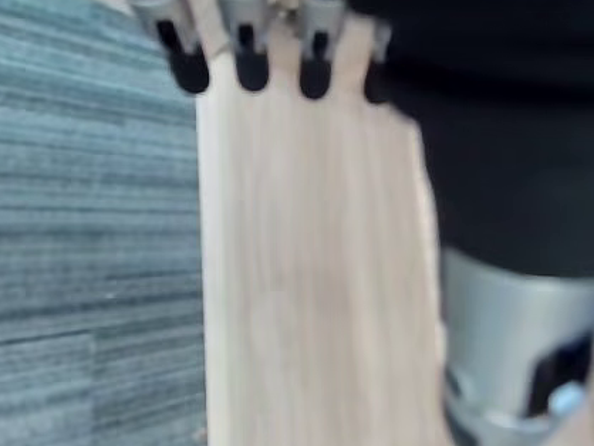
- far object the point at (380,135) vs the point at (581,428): point at (380,135)
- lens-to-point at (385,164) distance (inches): 25
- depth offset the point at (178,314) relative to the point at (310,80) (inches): 14
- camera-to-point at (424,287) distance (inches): 26
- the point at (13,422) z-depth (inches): 15
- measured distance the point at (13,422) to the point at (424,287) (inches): 20
